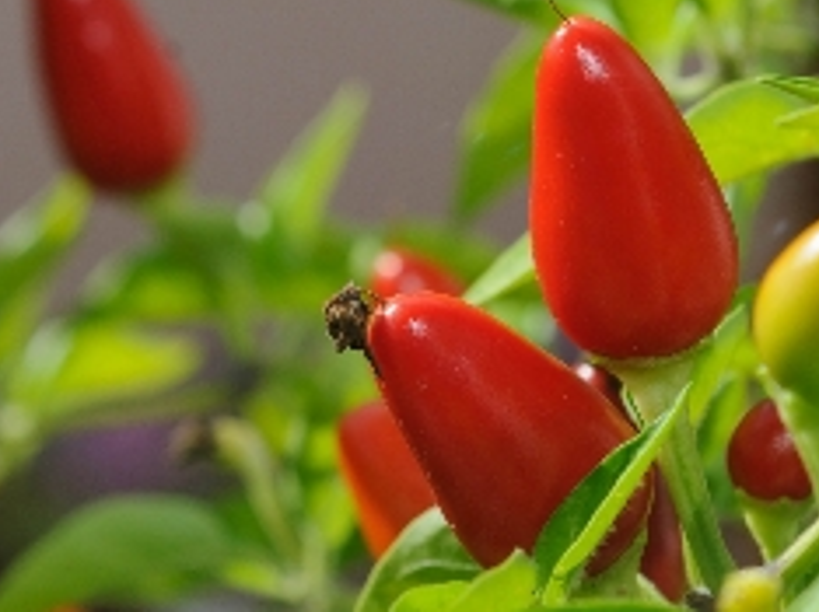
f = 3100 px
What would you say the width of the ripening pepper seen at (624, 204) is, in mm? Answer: 12
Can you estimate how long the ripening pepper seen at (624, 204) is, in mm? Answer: 23
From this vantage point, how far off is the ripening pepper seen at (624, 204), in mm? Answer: 200
